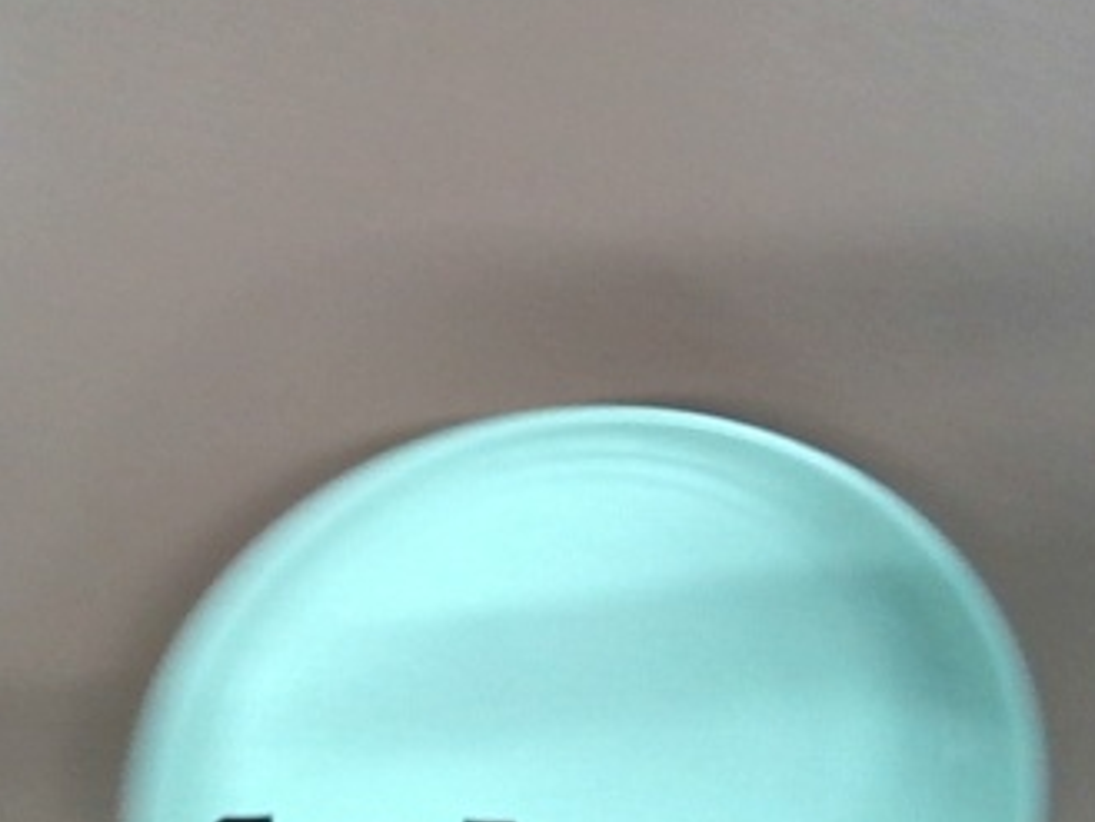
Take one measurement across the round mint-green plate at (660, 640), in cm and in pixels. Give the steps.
Actual size ~ 19.2 cm
Edges: (185, 628), (1042, 793)
Size in the image = sqrt((1042 - 185)**2 + (793 - 628)**2) = 873 px
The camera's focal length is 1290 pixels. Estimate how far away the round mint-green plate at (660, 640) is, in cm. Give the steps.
Distance from the camera = focal length * actual size / size in the image = 1290 * 19.2 / 873 = 28.4 cm
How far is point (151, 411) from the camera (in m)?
0.278
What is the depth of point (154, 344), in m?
0.275
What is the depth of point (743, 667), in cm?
29.4
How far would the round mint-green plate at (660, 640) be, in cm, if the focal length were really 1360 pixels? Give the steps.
Distance from the camera = focal length * actual size / size in the image = 1360 * 19.2 / 873 = 29.9 cm
